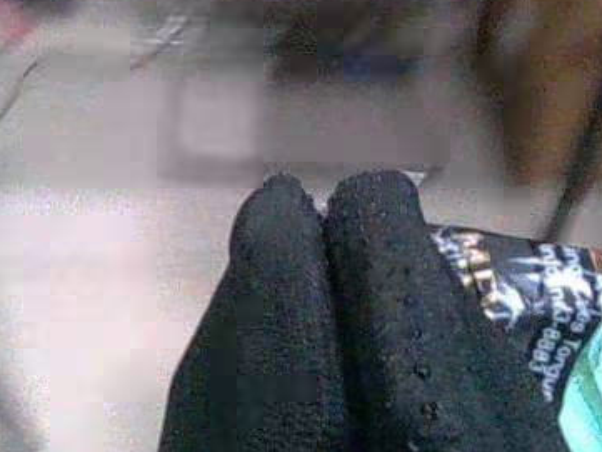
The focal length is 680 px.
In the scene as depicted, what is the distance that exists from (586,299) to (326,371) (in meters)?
0.067

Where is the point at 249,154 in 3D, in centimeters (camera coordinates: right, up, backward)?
(-9.4, 12.9, -121.3)

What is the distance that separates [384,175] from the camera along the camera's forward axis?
0.098 m

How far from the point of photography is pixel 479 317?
0.075 m

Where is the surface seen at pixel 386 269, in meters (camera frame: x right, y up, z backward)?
(0.009, -0.004, -0.073)

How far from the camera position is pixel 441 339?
2.56 inches

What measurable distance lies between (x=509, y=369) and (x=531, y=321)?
0.045 meters

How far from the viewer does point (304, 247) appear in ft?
0.253

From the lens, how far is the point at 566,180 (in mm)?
930

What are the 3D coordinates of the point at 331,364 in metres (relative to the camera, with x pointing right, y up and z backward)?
(0.003, -0.013, -0.064)

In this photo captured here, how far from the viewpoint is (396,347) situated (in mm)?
64

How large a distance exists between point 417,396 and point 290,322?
0.013 meters

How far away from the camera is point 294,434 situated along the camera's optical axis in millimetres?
59

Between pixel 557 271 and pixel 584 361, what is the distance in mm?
15

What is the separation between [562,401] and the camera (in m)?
0.111

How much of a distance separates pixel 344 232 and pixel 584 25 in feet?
3.247

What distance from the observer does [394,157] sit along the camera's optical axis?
1226 millimetres
